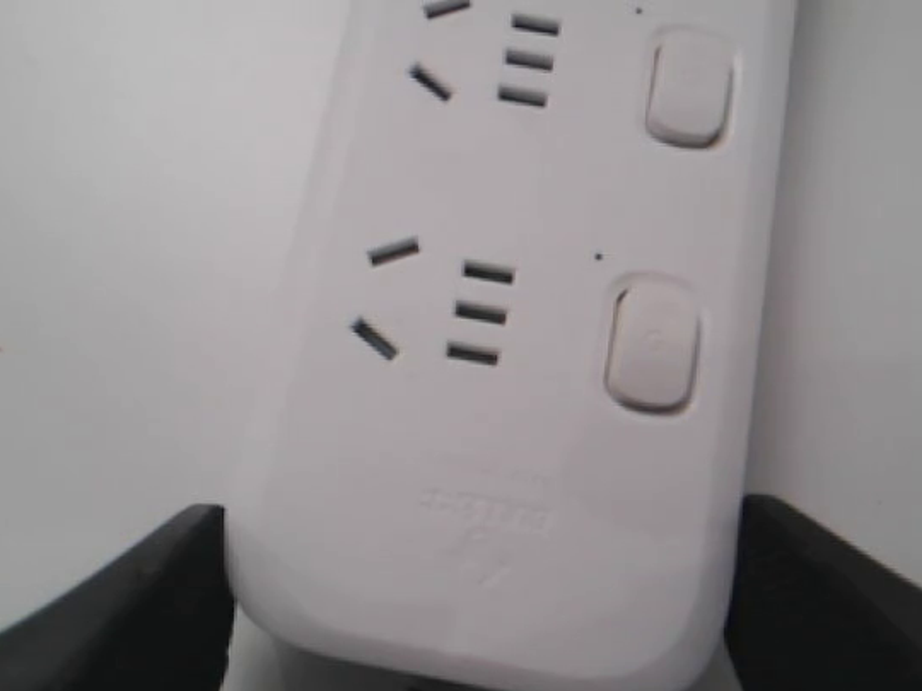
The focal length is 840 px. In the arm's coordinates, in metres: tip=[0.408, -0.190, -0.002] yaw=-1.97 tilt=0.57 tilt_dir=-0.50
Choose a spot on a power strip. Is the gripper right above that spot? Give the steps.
Power strip: pixel (509, 429)
Where the gripper would land: (483, 595)
Error right in the image ≈ 0.003 m
Error up in the image ≈ 0.022 m
Image right, in the arm's axes = (cos(yaw), sin(yaw)) = (cos(-1.97), sin(-1.97)) = (-0.389, -0.921)
Image up, in the arm's axes = (-sin(yaw), cos(yaw)) = (0.921, -0.389)
Move = error right * image right + error up * image up = 0.003 * (-0.389, -0.921) + 0.022 * (0.921, -0.389) = (0.019, -0.011) m
Goal = tip + move = (0.408, -0.190) + (0.019, -0.011) = (0.427, -0.201) m
Length of the move = sqrt(0.019^2 + (-0.011)^2) = 0.022 m
Lined up (within 0.02 m)? 0.022 >= 0.02, so no
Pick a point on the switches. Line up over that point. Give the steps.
Switches: pixel (654, 342)
Where the gripper would land: (483, 595)
Error right in the image ≈ 0.023 m
Error up in the image ≈ 0.035 m
Image right, in the arm's axes = (cos(yaw), sin(yaw)) = (cos(-1.97), sin(-1.97)) = (-0.389, -0.921)
Image up, in the arm's axes = (-sin(yaw), cos(yaw)) = (0.921, -0.389)
Move = error right * image right + error up * image up = 0.023 * (-0.389, -0.921) + 0.035 * (0.921, -0.389) = (0.023, -0.035) m
Goal = tip + move = (0.408, -0.190) + (0.023, -0.035) = (0.431, -0.225) m
Length of the move = sqrt(0.023^2 + (-0.035)^2) = 0.042 m
Lined up already (within 0.02 m)? 0.042 >= 0.02, so no
